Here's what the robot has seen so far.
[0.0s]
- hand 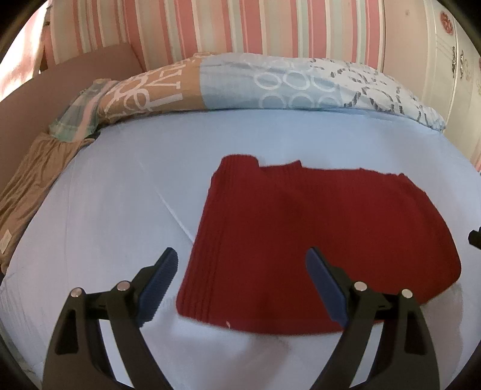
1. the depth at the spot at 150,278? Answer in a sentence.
The depth is 77 mm.
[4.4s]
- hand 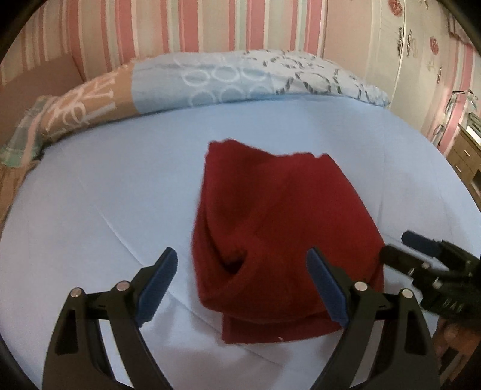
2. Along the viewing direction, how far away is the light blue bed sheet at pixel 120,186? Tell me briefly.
Around 314 mm.
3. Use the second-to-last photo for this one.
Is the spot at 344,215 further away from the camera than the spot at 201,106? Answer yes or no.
no
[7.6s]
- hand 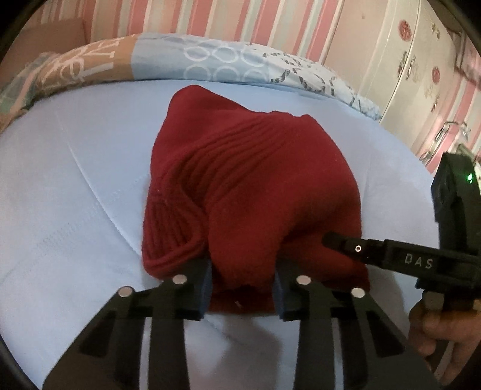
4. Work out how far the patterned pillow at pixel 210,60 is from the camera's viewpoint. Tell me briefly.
Somewhere near 493 mm.
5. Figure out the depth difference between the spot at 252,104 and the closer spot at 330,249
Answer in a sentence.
The spot at 252,104 is 297 mm farther back.
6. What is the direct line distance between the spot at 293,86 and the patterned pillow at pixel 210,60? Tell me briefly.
Estimated: 322 mm.
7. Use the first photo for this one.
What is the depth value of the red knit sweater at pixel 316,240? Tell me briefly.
Close to 224 mm.
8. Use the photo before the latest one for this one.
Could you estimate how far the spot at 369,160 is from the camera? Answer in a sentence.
I'd estimate 378 mm.
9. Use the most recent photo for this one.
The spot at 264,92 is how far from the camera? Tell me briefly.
Somewhere near 547 mm.
